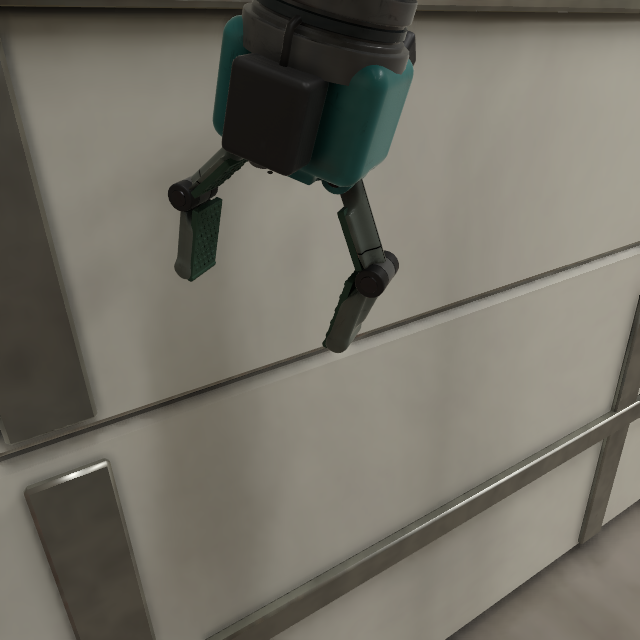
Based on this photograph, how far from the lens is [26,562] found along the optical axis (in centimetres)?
41.4

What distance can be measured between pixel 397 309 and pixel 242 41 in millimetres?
351

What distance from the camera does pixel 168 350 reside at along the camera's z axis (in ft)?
1.355

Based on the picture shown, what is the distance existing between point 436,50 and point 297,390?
31.4 centimetres

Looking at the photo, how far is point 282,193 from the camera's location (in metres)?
0.416

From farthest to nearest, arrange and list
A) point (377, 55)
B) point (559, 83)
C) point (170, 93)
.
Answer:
point (559, 83) > point (170, 93) > point (377, 55)

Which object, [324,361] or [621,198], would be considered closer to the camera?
[324,361]

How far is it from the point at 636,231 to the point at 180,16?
641 mm

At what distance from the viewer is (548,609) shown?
0.911 m

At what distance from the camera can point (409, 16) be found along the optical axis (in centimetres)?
20.5

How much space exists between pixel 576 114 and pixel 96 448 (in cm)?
56.2

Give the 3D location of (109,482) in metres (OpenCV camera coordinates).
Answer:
(-0.162, 0.125, 0.416)

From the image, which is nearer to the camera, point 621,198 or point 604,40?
point 604,40

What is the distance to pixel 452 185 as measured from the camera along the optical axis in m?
0.509

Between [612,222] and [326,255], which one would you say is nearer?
[326,255]

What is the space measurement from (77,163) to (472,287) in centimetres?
40.3

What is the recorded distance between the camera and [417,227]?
505 millimetres

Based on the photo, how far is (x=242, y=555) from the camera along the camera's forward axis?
0.539 metres

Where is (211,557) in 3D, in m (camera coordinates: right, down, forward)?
(-0.104, 0.227, 0.517)

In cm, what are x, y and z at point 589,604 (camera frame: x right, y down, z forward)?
(45.8, 48.3, 91.7)

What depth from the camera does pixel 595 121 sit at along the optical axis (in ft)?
1.932

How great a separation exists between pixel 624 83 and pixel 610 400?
1.616 ft

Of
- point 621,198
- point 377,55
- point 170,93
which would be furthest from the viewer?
point 621,198
